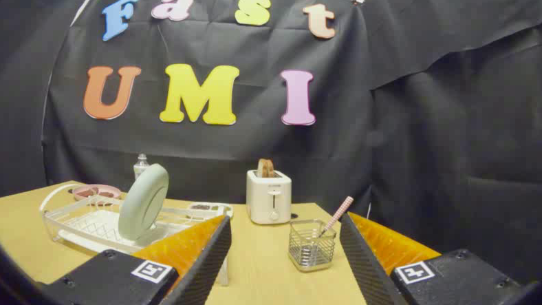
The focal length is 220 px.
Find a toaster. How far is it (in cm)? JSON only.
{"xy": [269, 196], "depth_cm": 62.7}
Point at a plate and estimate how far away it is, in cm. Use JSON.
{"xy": [144, 201], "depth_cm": 29.3}
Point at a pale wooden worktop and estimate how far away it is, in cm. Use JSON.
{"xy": [263, 290], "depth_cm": 27.0}
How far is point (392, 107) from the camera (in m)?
0.967
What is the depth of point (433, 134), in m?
0.679
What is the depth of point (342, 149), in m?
1.110
